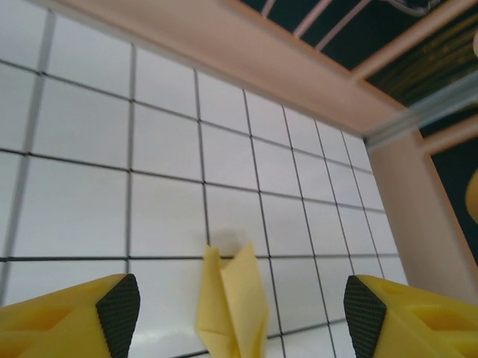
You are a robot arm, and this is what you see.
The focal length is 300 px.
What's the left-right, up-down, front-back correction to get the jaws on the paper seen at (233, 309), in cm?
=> 0.8 cm to the left, 22.4 cm down, 17.9 cm forward
